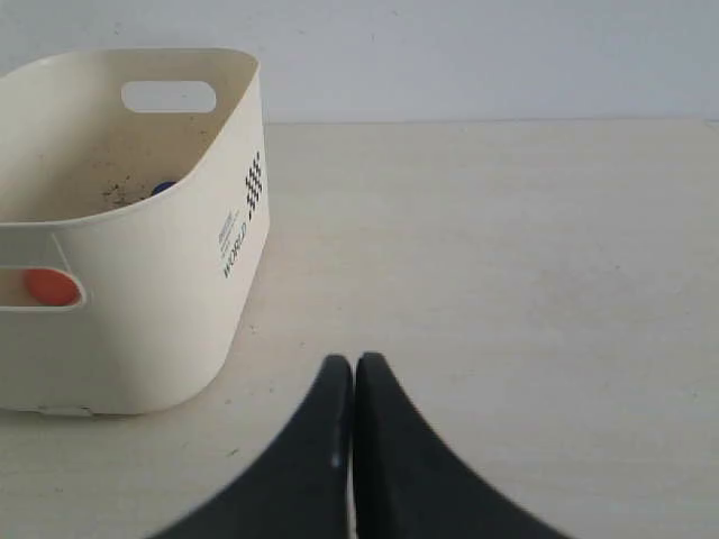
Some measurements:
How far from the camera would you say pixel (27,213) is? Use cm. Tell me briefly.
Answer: I'd estimate 40.2 cm.
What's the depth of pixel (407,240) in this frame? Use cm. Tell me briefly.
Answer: Roughly 45.4 cm.
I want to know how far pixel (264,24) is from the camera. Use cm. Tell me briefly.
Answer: That's 60.3 cm.
